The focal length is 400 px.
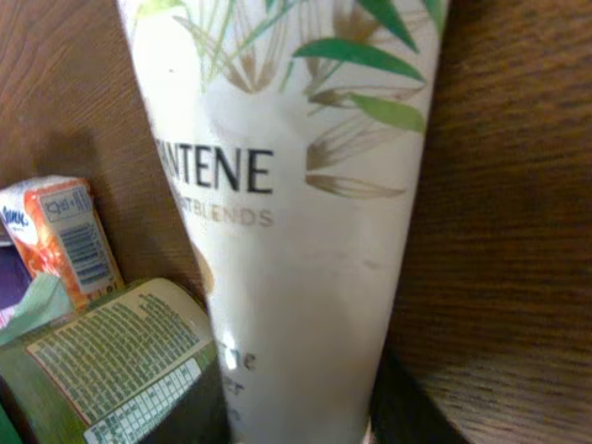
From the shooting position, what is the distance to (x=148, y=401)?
117mm

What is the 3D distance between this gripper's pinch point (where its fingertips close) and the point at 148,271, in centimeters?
9.7

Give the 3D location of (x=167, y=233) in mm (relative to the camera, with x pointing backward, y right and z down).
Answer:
(-146, -47, 4)

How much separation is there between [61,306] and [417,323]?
0.16 m

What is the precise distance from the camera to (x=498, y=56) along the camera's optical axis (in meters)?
0.06

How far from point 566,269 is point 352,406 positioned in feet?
0.14

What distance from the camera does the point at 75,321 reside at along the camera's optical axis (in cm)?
12.9

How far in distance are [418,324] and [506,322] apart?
0.73 inches

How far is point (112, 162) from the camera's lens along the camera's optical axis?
0.15m

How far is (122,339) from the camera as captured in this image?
0.12 meters

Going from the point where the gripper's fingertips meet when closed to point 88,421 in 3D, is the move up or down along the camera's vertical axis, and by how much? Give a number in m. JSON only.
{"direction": "down", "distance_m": 0.019}

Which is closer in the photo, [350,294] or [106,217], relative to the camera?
[350,294]

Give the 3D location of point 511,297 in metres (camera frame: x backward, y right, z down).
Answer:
(-0.070, 0.038, 0.014)

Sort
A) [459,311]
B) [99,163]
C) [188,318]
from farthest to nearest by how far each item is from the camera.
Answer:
[99,163], [188,318], [459,311]

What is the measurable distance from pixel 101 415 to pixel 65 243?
8.7 cm

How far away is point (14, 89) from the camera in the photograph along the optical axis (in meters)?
0.20

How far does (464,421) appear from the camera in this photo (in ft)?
0.28

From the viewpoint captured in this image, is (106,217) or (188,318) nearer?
(188,318)

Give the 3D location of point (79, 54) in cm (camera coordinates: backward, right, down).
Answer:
(-14.4, -7.7, -6.0)

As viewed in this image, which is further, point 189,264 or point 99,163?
point 99,163

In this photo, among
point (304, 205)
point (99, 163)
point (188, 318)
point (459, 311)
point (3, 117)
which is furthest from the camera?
point (3, 117)

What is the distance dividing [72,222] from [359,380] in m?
0.15

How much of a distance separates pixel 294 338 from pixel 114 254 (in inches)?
5.92

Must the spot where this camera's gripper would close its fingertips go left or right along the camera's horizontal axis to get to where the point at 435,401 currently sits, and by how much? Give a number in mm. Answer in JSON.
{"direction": "right", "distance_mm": 30}

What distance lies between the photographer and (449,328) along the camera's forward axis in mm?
81

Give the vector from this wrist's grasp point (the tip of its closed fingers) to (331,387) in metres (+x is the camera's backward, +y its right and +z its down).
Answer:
(0.029, 0.004, -0.007)

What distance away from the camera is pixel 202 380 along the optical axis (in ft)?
0.25
